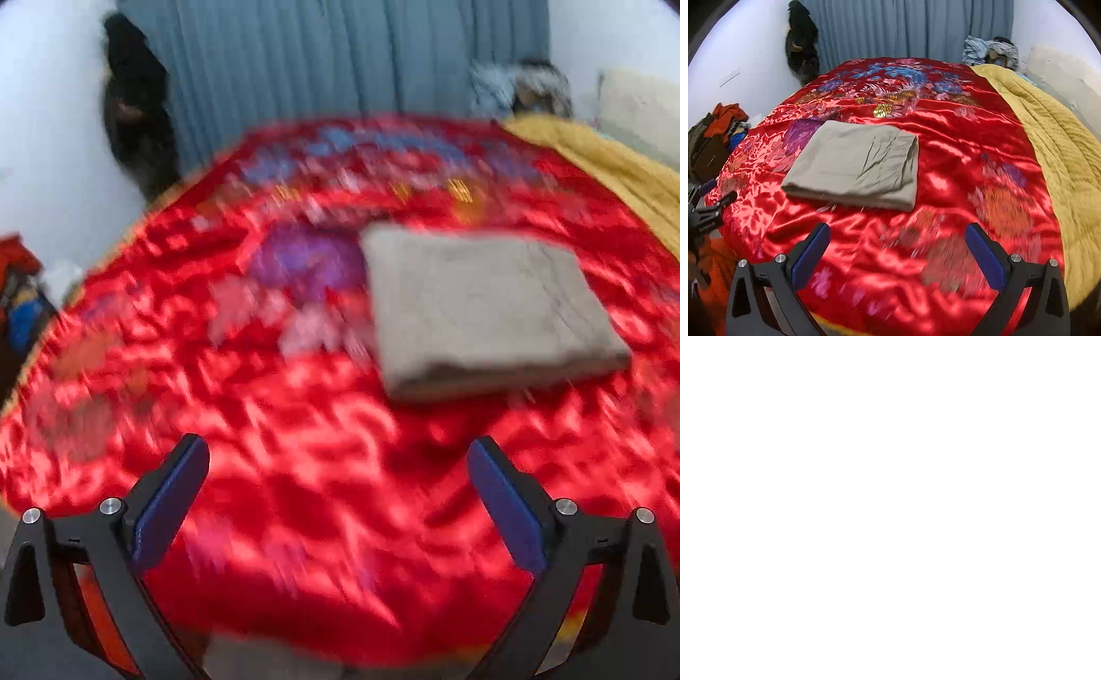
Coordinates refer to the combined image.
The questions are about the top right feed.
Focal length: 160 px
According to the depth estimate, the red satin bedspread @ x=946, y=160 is 0.367 metres from the camera.
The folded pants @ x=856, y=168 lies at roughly 0.320 metres from the camera.
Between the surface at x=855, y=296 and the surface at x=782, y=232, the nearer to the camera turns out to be the surface at x=855, y=296.
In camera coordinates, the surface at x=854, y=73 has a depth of 0.886 metres.
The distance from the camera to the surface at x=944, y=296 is 0.198 metres.
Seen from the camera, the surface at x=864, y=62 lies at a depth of 1.128 metres.
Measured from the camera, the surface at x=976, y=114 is 0.479 metres away.
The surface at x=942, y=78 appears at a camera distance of 0.739 metres.
